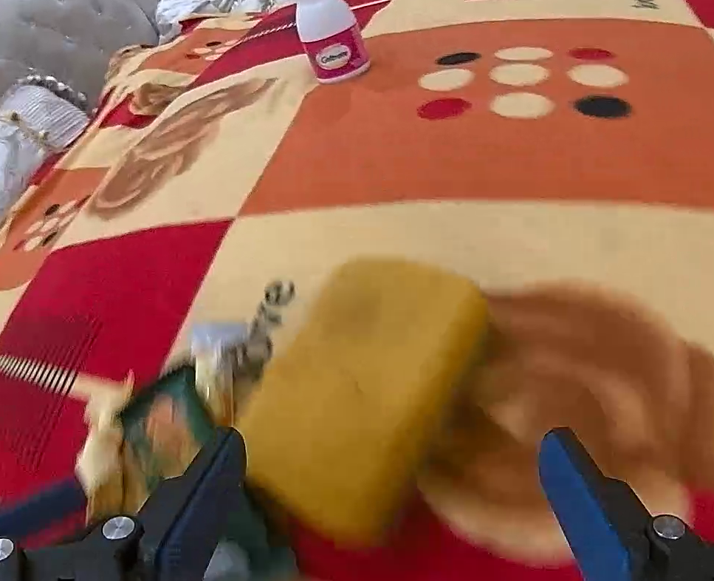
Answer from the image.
[request] Estimate depth: the surface at (337, 294).
[reply] 0.168 m
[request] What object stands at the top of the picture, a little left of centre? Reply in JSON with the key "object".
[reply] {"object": "bottle"}
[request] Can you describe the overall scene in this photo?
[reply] A two-fingered gripper is held over a bed covered with a patterned sheet in red, orange and cream. A blurry yellow block sits near the middle, with a cluster of small items to its left. A white and pink bottle stands farther back, and a grey tufted surface is visible in the top left corner.
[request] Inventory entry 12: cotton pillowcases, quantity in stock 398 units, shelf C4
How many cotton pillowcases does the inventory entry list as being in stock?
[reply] The entry lists 398 units of cotton pillowcases in stock.
[request] What's the length of the vector from the sponge at (368, 389) to the surface at (333, 450)?
[reply] 0.021 m
[request] Quick one: the surface at (610, 213) or the sponge at (368, 389), which is farther out from the camera?
[reply] The surface at (610, 213)
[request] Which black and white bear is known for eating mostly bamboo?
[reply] The giant panda is known for eating mostly bamboo.
[request] Looking at this photo, what's the depth of the bottle at (325, 26)?
[reply] 0.316 m
